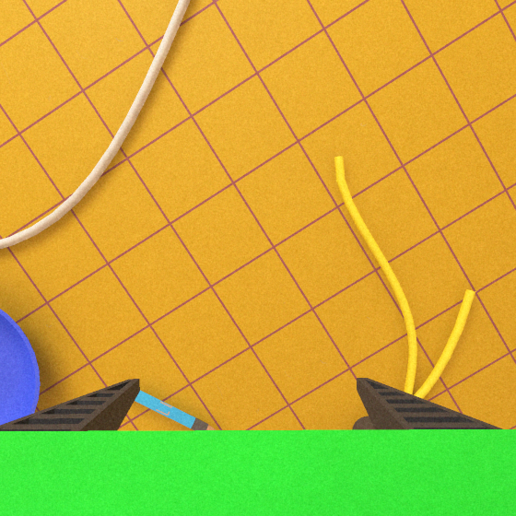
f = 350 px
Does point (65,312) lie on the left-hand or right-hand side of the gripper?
left
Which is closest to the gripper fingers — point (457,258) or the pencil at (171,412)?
the pencil at (171,412)
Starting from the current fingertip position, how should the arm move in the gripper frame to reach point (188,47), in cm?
left: 4.6 centimetres, up: 18.2 centimetres, forward: 13.9 centimetres
